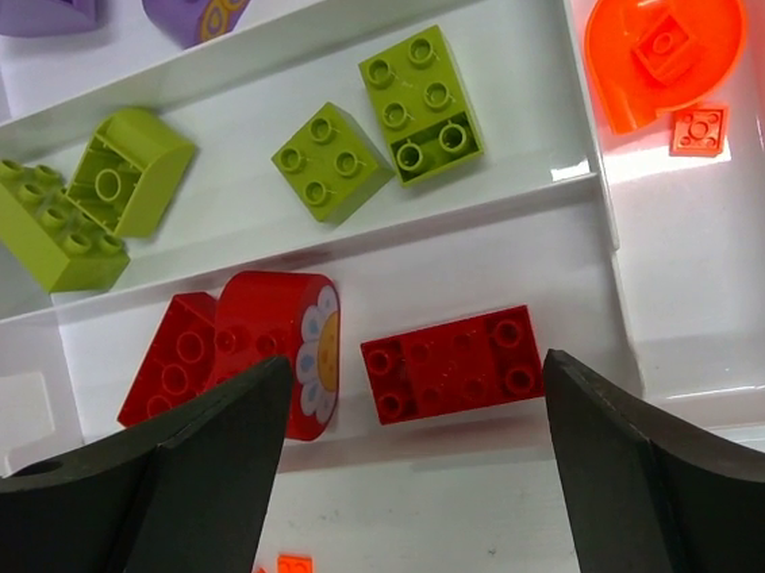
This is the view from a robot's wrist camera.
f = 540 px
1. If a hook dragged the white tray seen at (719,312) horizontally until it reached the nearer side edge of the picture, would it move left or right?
Right
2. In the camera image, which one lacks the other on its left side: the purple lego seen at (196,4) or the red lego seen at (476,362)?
The purple lego
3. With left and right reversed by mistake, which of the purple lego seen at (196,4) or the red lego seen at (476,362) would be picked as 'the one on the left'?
The red lego
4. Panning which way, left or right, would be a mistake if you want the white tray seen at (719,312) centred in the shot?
Left
